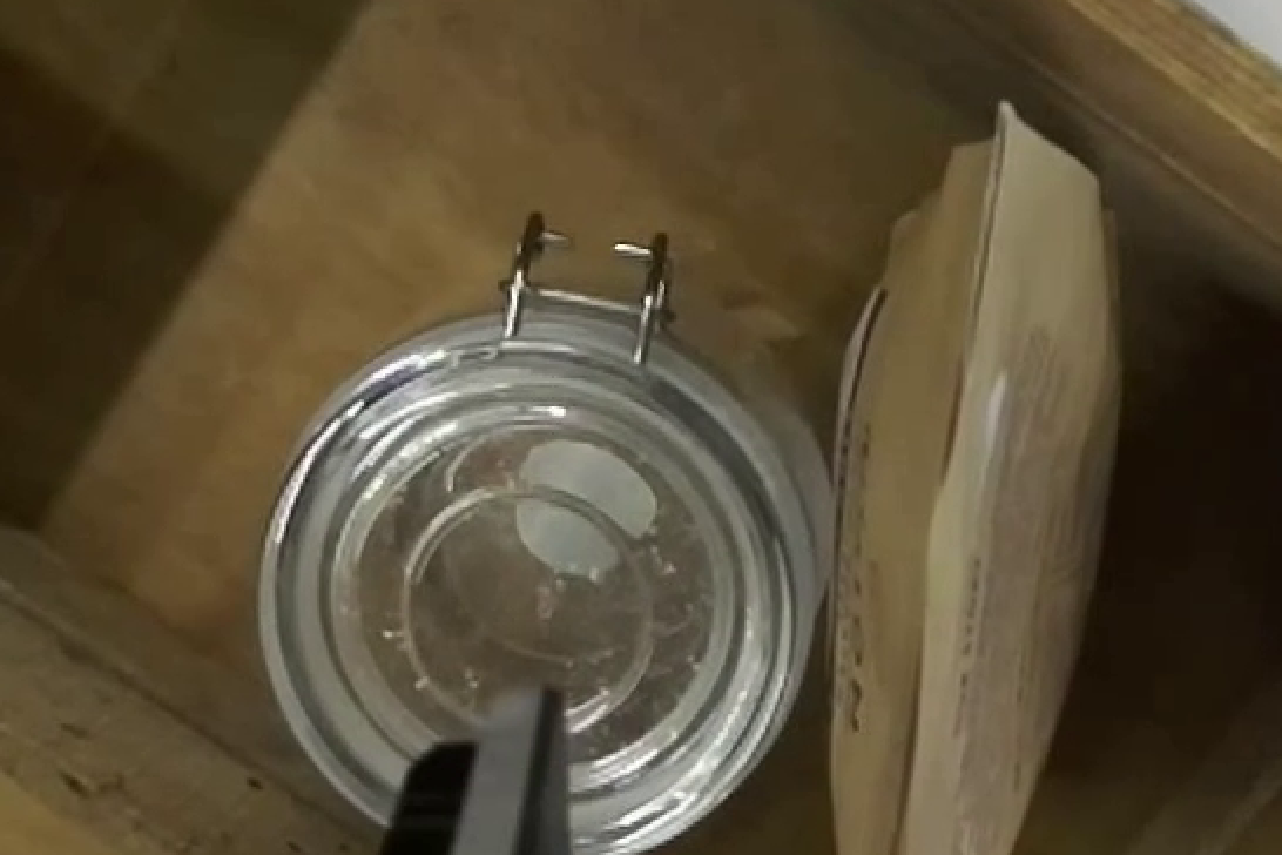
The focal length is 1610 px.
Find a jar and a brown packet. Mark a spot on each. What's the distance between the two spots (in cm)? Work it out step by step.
Jar: at (552, 510), depth ≈ 26.4 cm
Brown packet: at (980, 398), depth ≈ 17.4 cm
Difference in the image plane ≈ 5.4 cm
Depth difference = 26.4 - 17.4 = 9.0 cm
Total distance = √(difference in the image plane² + depth difference²) = √(5.4² + 9.0²) = 10.5 cm
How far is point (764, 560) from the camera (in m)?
0.266
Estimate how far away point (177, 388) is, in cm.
36.5
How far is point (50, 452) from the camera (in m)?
0.370
